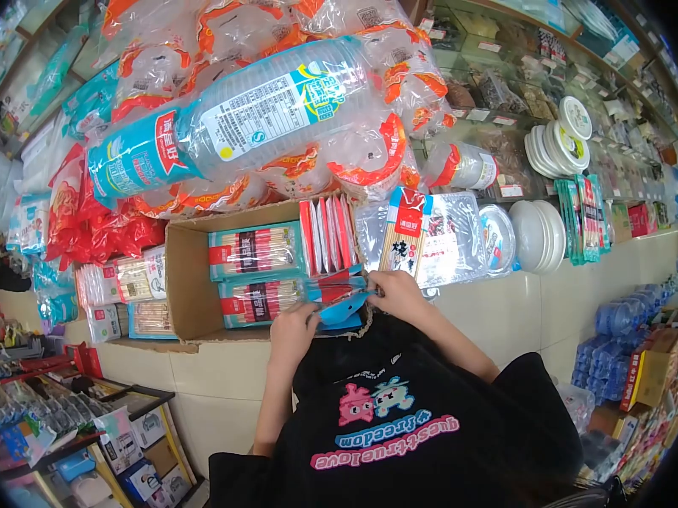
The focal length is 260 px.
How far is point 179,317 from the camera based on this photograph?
1.520 feet

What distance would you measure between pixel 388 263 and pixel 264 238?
301mm

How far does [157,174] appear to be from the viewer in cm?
26.6

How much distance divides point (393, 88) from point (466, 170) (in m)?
0.290

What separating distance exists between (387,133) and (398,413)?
14.13 inches

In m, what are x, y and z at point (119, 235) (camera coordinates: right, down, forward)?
(-0.504, -0.041, 0.441)

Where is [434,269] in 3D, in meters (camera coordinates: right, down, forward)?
(0.197, 0.032, 0.512)

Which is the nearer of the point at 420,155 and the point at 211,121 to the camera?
the point at 211,121

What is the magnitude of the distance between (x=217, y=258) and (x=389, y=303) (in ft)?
1.458

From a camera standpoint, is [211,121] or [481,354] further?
[481,354]

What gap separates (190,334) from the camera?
48.1cm

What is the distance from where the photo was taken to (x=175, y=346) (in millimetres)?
508

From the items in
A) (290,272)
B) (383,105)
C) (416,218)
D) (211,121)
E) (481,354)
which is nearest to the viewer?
(211,121)

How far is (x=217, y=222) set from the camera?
1.995 ft

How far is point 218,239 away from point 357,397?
50.3 centimetres

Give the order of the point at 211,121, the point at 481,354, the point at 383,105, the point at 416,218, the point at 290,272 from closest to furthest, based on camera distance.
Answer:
the point at 211,121 < the point at 481,354 < the point at 383,105 < the point at 416,218 < the point at 290,272

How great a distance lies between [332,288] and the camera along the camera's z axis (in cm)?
43.0

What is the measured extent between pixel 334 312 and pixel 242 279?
0.359 m

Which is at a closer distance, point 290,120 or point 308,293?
point 290,120

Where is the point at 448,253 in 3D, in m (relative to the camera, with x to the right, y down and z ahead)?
(0.230, -0.001, 0.516)

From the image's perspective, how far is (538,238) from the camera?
1.817 feet

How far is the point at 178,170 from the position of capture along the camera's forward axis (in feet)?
0.883

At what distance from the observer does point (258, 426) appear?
1.111 ft
